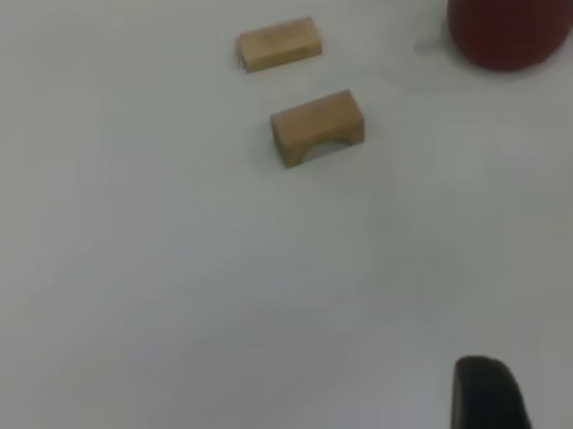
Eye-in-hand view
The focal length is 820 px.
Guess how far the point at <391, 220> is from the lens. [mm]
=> 553 mm.
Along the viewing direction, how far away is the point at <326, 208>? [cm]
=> 56.4 cm.
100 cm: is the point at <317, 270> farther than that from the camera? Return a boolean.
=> False
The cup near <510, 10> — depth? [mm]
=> 555 mm.
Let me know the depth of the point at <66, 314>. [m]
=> 0.543 m.
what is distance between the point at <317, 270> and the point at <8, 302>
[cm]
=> 20.3 cm.
